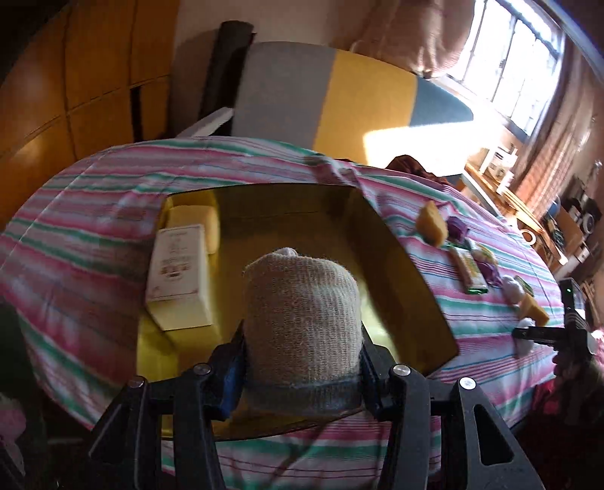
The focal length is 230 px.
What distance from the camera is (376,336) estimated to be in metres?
0.239

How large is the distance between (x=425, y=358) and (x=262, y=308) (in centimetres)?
22.4

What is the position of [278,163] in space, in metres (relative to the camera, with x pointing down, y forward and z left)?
(-0.210, 0.452, 0.045)

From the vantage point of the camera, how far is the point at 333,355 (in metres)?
0.085

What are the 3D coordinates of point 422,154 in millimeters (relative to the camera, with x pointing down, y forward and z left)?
(-518, 896, -576)

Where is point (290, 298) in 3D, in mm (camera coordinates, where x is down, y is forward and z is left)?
(14, 94, 4)

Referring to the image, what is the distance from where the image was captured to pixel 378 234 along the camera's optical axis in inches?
11.89

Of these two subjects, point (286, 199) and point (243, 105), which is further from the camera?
point (243, 105)

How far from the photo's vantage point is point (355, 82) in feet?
2.379

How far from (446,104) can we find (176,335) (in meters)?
1.278

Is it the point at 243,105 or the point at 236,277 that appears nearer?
the point at 236,277

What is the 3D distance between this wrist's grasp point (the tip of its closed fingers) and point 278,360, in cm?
4.6

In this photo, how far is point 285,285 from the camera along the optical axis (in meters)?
0.096

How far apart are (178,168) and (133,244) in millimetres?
215

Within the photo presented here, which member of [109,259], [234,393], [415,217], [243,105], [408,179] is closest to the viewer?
[234,393]

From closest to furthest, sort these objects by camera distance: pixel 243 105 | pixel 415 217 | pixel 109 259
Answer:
pixel 109 259, pixel 415 217, pixel 243 105

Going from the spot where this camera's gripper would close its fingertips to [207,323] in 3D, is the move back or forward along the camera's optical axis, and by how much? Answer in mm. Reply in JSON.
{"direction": "forward", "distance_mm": 76}

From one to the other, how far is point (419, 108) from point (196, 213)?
1041 mm

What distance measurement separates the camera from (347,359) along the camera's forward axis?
86mm

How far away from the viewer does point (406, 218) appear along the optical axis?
1.336 feet

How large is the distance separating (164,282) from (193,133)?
0.612 m

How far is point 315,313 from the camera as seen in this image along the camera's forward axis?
91 millimetres

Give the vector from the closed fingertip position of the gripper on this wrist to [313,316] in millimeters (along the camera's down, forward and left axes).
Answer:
(-14, -40, -5)

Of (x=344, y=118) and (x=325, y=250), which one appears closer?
(x=325, y=250)

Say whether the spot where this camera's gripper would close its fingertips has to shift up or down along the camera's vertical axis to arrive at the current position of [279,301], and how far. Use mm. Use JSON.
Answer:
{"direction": "up", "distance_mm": 19}

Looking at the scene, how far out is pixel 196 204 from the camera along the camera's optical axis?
28.1cm

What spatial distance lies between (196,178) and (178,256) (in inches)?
9.75
